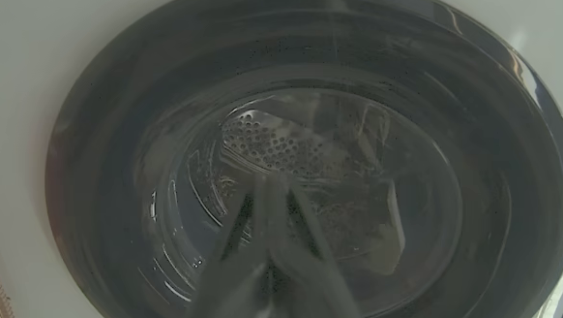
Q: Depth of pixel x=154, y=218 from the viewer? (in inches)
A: 18.4 inches
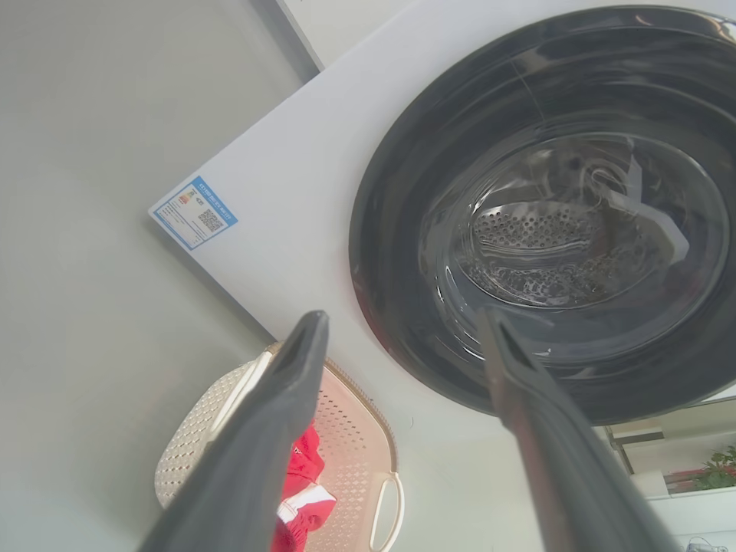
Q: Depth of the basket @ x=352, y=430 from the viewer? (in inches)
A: 23.4 inches
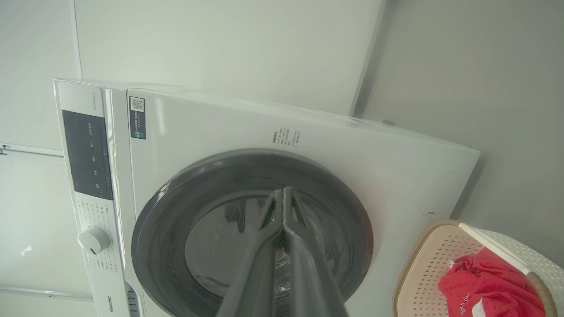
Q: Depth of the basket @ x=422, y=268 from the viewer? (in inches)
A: 18.4 inches
